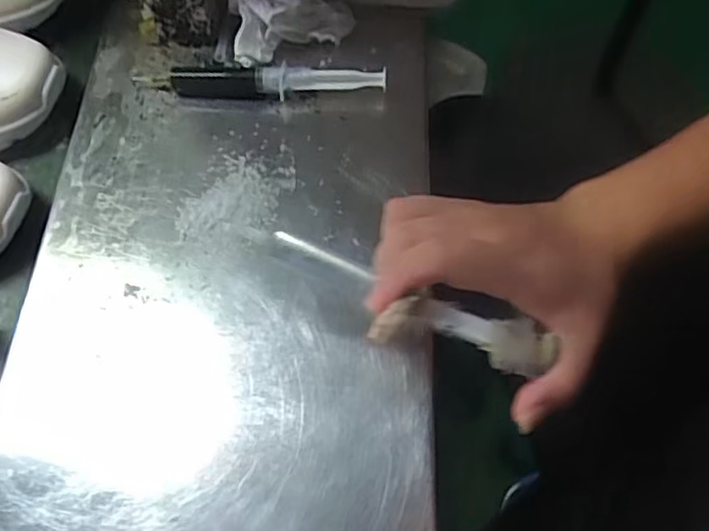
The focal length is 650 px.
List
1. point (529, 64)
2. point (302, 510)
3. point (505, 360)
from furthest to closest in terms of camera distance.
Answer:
point (529, 64) → point (302, 510) → point (505, 360)

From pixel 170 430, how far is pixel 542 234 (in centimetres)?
21.7

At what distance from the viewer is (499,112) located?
1.261 m

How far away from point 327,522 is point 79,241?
0.218 meters

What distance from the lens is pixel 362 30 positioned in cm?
45.8

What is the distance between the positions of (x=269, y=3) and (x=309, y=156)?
4.12 inches

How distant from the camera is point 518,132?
4.473ft

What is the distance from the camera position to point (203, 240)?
390 millimetres

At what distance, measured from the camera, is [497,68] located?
1.130m

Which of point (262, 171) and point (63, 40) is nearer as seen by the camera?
point (262, 171)

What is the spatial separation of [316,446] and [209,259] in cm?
12.6

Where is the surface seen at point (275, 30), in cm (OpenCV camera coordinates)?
(-5.3, -15.8, 43.8)

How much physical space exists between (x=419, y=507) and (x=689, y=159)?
0.239 m

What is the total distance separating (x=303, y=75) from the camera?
0.426 metres

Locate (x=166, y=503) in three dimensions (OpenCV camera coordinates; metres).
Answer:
(-0.094, 0.118, 0.324)

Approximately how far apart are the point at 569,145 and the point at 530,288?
132.1 centimetres

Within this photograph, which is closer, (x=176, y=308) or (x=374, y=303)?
(x=374, y=303)

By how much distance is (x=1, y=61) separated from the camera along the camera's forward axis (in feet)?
1.445

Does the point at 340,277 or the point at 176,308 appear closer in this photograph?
the point at 340,277

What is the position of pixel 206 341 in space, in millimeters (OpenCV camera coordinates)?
(-83, 43, 366)

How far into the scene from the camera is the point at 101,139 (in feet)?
1.386

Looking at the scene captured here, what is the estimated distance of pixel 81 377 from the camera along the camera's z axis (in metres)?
0.357

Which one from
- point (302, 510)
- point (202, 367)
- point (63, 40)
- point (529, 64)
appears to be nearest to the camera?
point (302, 510)
